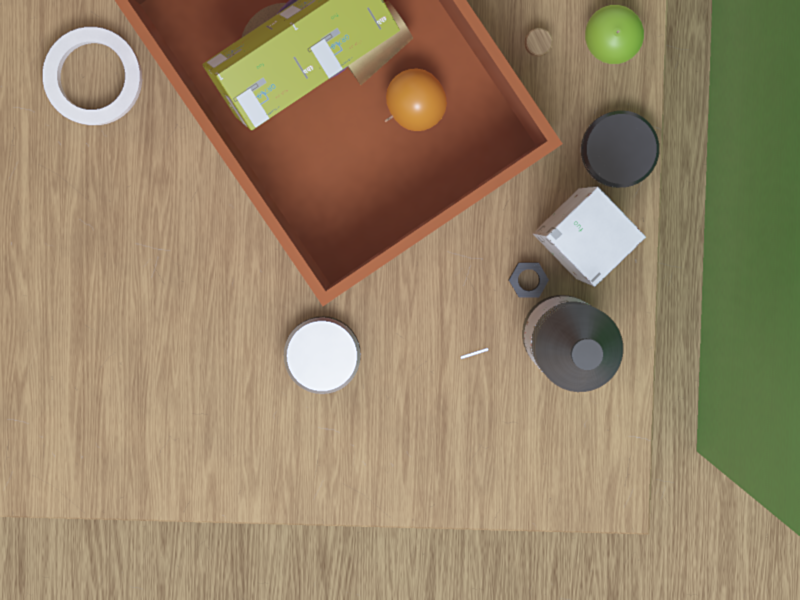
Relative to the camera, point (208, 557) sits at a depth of 10 ft.
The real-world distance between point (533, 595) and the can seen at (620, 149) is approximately 4 ft.
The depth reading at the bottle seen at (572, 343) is 6 ft.
